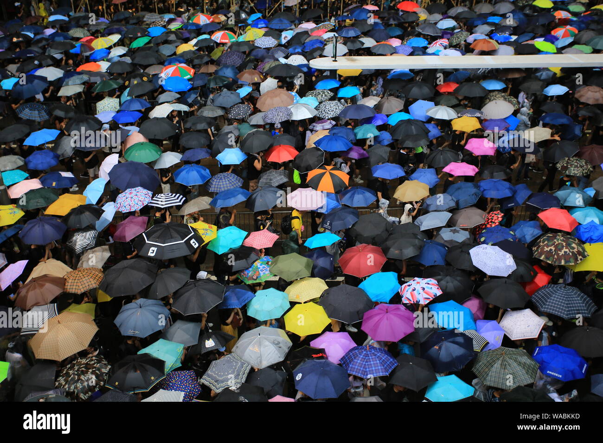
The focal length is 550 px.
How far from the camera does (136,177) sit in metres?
10.5

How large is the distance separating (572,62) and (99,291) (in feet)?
40.7

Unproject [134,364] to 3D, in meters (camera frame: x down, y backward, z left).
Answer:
(1.72, -6.61, 2.00)

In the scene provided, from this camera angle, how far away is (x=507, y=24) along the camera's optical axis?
58.3 ft

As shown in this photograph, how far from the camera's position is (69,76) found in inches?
597

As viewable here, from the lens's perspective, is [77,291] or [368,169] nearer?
[77,291]

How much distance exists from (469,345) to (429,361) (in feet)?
1.95

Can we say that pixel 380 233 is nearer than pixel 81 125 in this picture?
Yes

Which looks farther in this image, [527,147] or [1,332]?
[527,147]

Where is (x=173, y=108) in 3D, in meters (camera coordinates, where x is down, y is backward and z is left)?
(-2.77, -13.45, 3.12)

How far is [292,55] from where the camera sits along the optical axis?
15.9m

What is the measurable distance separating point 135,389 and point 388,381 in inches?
119

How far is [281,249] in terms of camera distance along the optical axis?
453 inches

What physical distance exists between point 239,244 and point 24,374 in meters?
3.64

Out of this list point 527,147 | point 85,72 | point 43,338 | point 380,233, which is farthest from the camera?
point 85,72

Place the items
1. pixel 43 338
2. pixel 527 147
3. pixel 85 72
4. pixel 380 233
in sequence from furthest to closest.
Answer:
1. pixel 85 72
2. pixel 527 147
3. pixel 380 233
4. pixel 43 338

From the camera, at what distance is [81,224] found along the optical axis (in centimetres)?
943

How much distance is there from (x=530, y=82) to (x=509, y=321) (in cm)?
873

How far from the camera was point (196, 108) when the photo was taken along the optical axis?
14.4m

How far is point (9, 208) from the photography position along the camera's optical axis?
395 inches

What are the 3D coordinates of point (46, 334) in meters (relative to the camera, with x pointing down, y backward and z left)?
(1.48, -7.25, 3.35)

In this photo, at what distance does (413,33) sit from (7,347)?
1455cm

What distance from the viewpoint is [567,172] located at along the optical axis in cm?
1078
